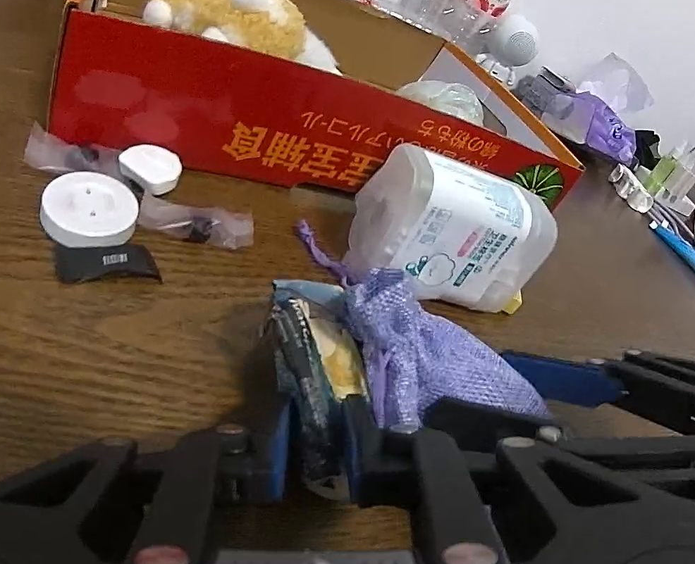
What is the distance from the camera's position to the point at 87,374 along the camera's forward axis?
0.153 metres

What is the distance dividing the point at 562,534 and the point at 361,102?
0.746ft

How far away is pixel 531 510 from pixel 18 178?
0.743 ft

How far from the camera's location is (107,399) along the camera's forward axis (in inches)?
5.93

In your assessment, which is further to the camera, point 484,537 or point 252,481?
point 252,481

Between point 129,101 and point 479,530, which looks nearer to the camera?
point 479,530

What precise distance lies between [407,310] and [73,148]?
160 millimetres

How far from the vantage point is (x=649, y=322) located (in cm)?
40.8

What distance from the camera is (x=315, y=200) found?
0.289 meters

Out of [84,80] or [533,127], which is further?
[533,127]

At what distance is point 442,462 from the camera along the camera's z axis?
0.295ft

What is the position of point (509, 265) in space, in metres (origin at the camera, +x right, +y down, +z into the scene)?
(0.080, -0.008, 0.252)

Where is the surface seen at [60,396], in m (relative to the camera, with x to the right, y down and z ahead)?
(-0.088, 0.036, 0.143)

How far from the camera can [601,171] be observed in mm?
756

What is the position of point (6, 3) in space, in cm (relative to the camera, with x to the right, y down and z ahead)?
(-27.0, -22.5, 31.3)

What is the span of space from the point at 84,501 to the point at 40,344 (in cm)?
10.2

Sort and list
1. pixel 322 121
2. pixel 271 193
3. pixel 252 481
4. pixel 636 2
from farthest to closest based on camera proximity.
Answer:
1. pixel 636 2
2. pixel 271 193
3. pixel 322 121
4. pixel 252 481

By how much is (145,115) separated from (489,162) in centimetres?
19.9

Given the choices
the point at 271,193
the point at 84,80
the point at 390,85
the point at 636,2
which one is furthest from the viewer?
the point at 636,2

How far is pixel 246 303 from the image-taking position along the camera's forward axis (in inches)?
8.23

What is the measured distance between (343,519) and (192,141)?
18.4 cm

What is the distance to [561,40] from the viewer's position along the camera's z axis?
2.583 feet

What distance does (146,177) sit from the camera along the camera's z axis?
0.218 meters
